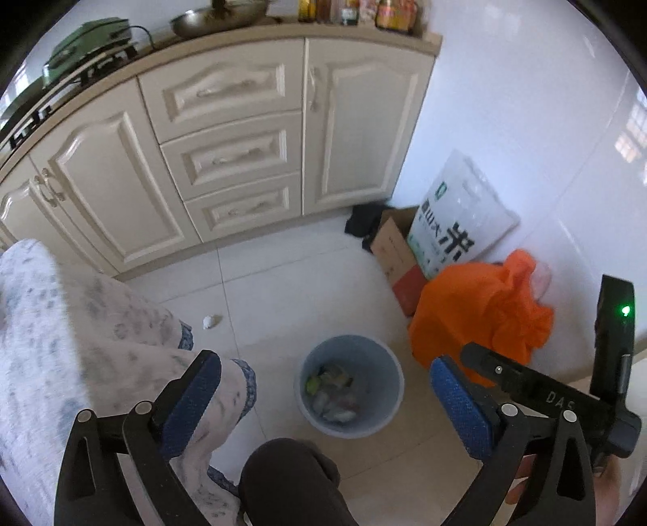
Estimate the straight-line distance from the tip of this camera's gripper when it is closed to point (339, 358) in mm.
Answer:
618

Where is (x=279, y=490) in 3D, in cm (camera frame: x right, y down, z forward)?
(-5.5, 25.6, 23.3)

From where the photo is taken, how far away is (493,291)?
46.2 centimetres

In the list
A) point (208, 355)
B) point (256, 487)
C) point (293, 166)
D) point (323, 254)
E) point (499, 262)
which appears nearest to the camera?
point (208, 355)

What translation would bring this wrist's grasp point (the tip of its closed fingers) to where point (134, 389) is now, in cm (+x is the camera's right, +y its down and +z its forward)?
(-12.2, 3.3, -1.1)

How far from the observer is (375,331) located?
34.14 inches

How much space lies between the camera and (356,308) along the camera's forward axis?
906mm

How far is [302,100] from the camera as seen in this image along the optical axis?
1.826 feet

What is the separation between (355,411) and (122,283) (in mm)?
668

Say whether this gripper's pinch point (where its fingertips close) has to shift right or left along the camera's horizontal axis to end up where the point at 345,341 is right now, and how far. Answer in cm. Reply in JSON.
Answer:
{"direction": "right", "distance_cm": 5.4}

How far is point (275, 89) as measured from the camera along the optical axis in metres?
0.502

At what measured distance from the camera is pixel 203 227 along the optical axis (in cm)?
83.6

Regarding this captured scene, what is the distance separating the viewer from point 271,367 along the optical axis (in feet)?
2.563

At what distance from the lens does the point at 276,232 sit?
105.0 centimetres

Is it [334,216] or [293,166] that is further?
[334,216]

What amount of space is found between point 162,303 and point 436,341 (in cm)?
95.1

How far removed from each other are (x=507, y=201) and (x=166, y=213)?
1019 millimetres

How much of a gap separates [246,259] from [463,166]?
0.829 metres

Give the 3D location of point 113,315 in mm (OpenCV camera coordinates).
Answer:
(-218, 33, 194)

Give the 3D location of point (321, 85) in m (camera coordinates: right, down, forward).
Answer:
(-0.007, -0.532, 0.527)

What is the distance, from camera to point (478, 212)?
1.747 ft

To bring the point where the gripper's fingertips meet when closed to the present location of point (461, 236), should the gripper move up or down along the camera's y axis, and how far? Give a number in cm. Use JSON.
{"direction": "up", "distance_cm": 16.0}

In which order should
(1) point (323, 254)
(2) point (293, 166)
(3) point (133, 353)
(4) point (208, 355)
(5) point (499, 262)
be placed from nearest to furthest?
(4) point (208, 355) < (3) point (133, 353) < (5) point (499, 262) < (2) point (293, 166) < (1) point (323, 254)

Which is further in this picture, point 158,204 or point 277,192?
point 277,192

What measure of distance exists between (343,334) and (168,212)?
67.2cm

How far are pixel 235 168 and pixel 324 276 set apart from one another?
0.509m
